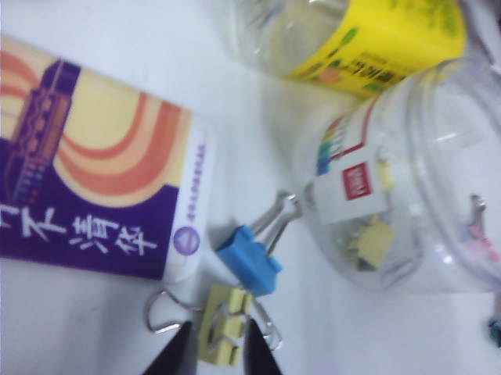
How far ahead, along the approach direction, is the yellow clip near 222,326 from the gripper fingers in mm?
17 millimeters ahead.
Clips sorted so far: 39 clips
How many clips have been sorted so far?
39 clips have been sorted so far.
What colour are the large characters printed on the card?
The large characters are white.
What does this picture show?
A slightly blurry close view of a white surface with binder clips, a clear plastic container, a yellow-labelled container and a printed card with Chinese characters on it.
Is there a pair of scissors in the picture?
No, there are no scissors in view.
